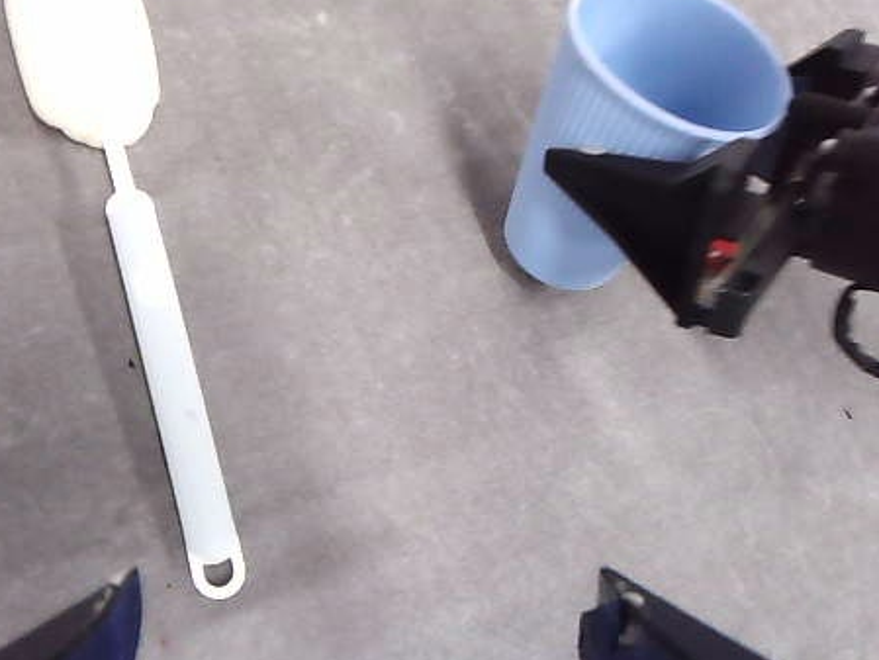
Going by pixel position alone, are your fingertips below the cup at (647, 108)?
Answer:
yes
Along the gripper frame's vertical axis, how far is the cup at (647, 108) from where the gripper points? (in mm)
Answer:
up by 65 millimetres
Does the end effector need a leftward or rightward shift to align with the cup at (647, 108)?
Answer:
right
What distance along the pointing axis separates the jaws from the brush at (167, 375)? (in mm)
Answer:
207 millimetres
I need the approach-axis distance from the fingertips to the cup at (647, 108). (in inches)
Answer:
8.2 inches
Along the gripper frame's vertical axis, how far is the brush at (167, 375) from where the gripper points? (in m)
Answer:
down by 0.030 metres
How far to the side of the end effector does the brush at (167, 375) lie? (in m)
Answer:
left by 0.076 metres
